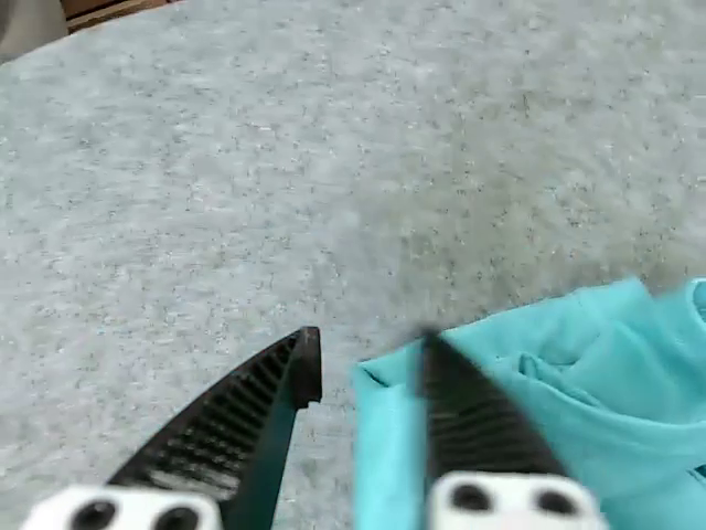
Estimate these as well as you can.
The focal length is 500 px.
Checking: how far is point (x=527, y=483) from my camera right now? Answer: About 76 millimetres
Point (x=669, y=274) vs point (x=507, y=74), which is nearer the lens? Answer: Point (x=669, y=274)
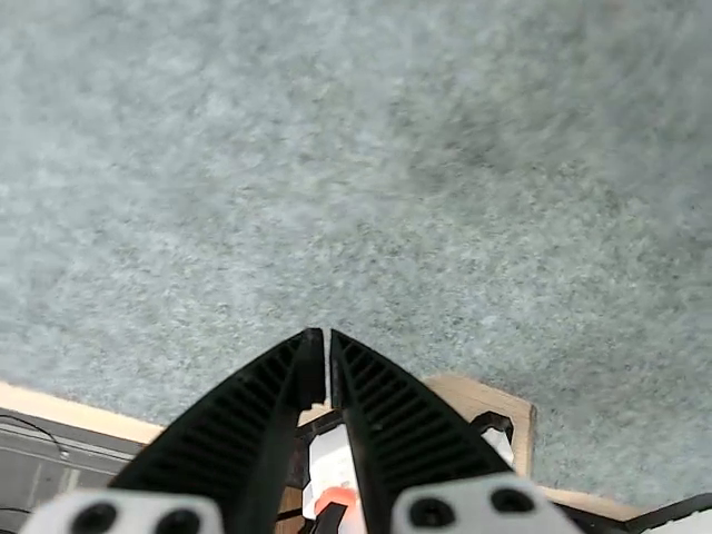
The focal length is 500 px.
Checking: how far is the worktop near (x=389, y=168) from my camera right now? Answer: About 176 millimetres
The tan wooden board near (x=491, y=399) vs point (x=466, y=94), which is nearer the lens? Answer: Point (x=466, y=94)
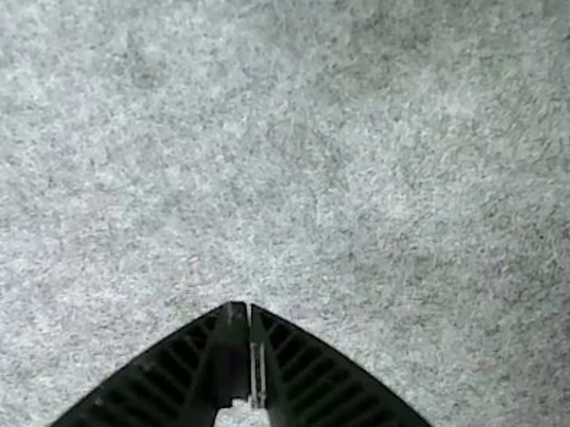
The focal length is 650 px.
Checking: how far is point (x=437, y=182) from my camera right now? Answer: About 174 millimetres
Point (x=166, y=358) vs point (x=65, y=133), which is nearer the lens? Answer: Point (x=166, y=358)
